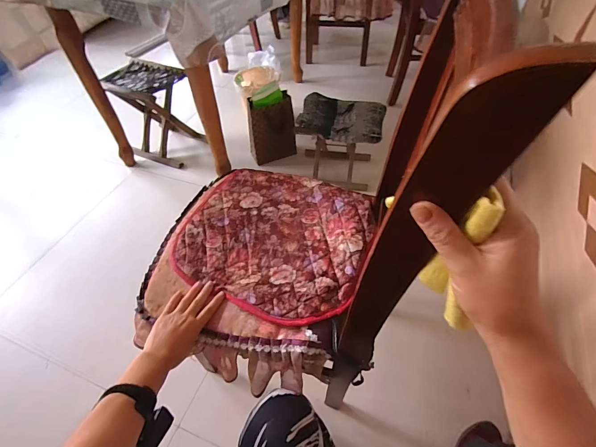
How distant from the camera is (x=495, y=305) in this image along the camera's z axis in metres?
0.221

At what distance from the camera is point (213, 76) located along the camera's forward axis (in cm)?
202.0

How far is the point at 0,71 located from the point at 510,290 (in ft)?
8.903

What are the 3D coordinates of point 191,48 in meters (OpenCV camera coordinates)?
(-0.266, -0.438, 0.822)

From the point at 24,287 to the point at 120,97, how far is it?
0.786 metres

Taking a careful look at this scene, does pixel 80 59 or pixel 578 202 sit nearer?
pixel 578 202

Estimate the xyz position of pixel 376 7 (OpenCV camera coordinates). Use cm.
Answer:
(42.1, -115.4, 175.4)

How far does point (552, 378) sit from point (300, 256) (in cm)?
47.9

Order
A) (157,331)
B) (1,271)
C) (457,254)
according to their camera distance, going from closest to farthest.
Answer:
1. (457,254)
2. (157,331)
3. (1,271)

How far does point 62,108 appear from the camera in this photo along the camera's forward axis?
1610 millimetres

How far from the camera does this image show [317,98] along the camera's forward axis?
1267 mm

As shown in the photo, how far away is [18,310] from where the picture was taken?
1.069 m

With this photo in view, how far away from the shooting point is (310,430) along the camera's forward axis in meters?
0.480

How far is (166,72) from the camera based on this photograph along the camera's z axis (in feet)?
4.535

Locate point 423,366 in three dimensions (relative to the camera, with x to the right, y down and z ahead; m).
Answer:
(0.312, 0.356, 0.818)

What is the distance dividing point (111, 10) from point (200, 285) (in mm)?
716

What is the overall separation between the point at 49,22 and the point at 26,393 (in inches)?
46.46

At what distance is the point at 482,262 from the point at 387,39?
2.010 metres

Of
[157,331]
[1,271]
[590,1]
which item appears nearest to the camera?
[157,331]

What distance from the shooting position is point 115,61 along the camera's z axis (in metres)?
2.015

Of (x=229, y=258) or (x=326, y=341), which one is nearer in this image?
(x=326, y=341)

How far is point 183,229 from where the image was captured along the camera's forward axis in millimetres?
708

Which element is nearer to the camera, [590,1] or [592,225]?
[592,225]
